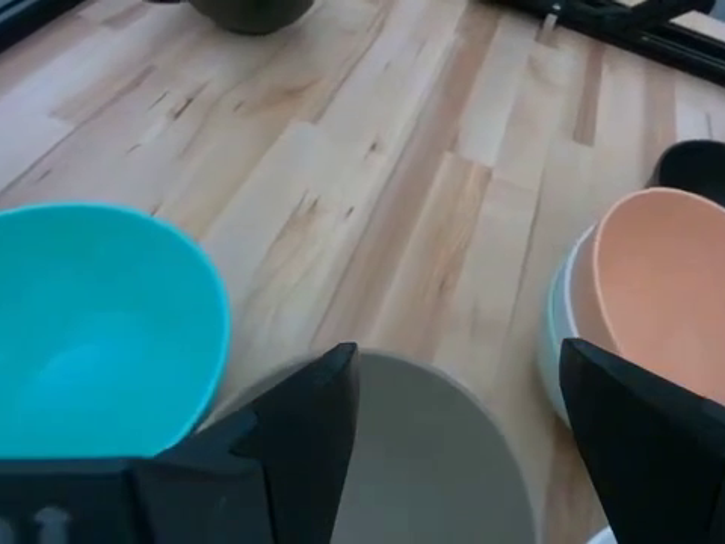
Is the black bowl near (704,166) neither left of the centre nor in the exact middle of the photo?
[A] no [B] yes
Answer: [B] yes
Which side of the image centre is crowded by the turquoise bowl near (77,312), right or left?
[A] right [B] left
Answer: [B] left
